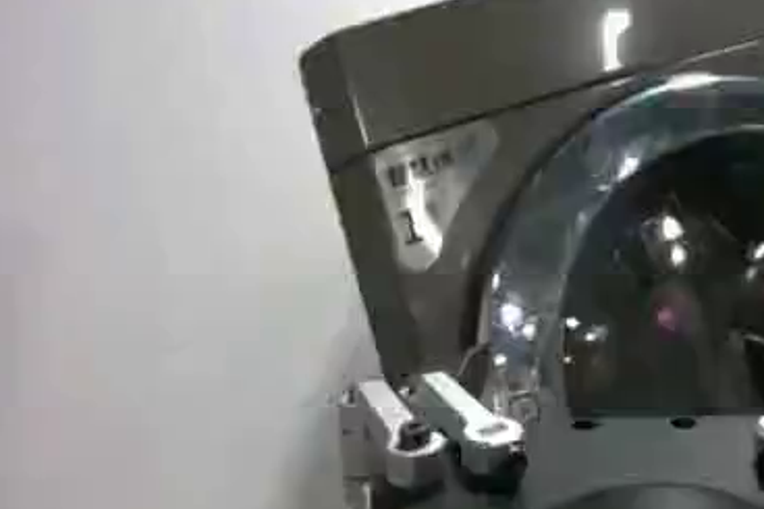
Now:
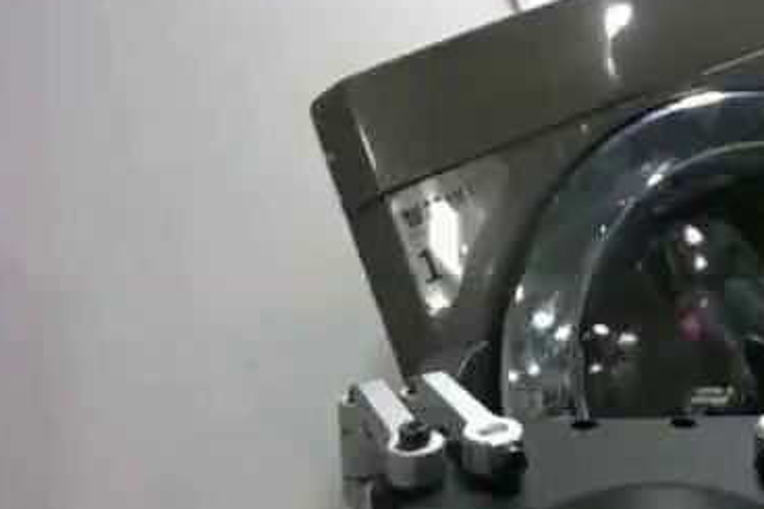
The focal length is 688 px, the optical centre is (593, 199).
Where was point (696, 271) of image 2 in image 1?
[674, 261]
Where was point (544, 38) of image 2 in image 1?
[538, 10]
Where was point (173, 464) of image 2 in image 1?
[122, 433]
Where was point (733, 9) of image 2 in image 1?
out of view
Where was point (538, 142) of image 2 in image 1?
[527, 113]
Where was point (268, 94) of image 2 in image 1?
[254, 63]
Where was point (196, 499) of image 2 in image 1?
[143, 471]
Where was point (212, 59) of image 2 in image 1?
[199, 22]
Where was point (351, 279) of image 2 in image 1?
[324, 256]
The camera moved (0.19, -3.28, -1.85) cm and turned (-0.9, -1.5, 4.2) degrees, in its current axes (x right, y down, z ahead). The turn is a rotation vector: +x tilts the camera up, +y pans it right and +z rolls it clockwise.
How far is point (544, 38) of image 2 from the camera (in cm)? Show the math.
Same point in image 1: (538, 10)
Lens distortion: small
With the camera's turn undone = (538, 10) rotated by (0.9, 1.5, -4.2) degrees = (542, 3)
Shift in y = 3 - 38 = -35 px
Pixels from centre = 3 - 199 = -196 px
Depth = (focal length × move down - pixels from centre × move ahead) / shift = (688 × (-3.28) - (-196) × (-1.85)) / (-35) = (-2256.64 - 362.6) / (-35) = -2619.24 / (-35) = 74.8 cm
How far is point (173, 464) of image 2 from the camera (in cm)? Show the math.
Same point in image 1: (122, 433)
Lens distortion: small
With the camera's turn undone = (122, 433) rotated by (0.9, 1.5, -4.2) degrees = (168, 450)
Shift in y = 450 - 464 = -14 px
Pixels from centre = 450 - 199 = 251 px
Depth = (focal length × move down - pixels from centre × move ahead) / shift = (688 × (-3.28) - 251 × (-1.85)) / (-14) = (-2256.64 - (-464.35)) / (-14) = -1792.29 / (-14) = 128.0 cm
